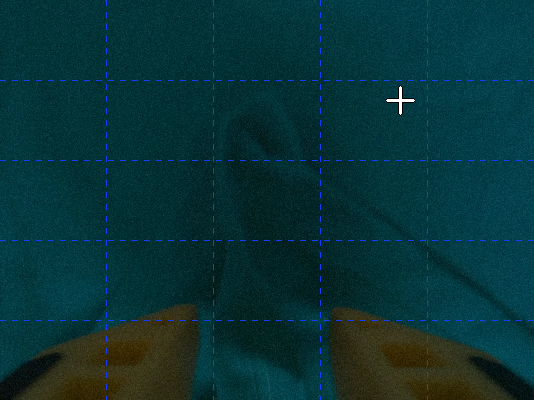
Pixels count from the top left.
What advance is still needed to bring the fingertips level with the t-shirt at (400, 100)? Around 3.9 centimetres
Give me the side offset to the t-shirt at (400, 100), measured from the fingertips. Right 4.3 centimetres
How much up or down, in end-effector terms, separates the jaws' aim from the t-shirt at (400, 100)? Up 5.6 centimetres
